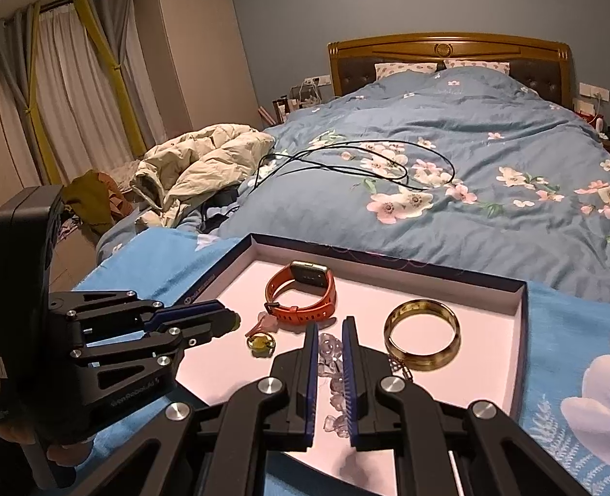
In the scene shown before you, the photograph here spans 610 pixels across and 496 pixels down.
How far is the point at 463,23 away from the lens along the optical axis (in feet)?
4.588

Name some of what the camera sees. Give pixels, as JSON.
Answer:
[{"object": "green-stoned ring", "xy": [260, 342]}]

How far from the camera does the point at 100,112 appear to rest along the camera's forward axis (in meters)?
1.897

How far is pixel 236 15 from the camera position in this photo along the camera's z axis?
2239 millimetres

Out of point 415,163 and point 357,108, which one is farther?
point 357,108

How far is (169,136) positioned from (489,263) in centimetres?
284.4

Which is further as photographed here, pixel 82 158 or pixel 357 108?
pixel 82 158

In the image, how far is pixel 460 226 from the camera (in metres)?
0.466

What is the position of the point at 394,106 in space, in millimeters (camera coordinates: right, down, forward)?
(361, -591, 1103)

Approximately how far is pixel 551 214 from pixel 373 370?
60.9 cm

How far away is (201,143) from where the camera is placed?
0.920 metres

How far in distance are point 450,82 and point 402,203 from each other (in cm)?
128.1

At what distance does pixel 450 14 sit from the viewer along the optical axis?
140.6 cm

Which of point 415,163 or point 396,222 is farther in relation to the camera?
point 415,163

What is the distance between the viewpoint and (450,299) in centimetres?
23.8

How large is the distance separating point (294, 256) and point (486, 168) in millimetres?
659

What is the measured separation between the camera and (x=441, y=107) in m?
1.011

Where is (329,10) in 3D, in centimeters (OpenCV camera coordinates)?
(15.3, -191.9, 183.9)
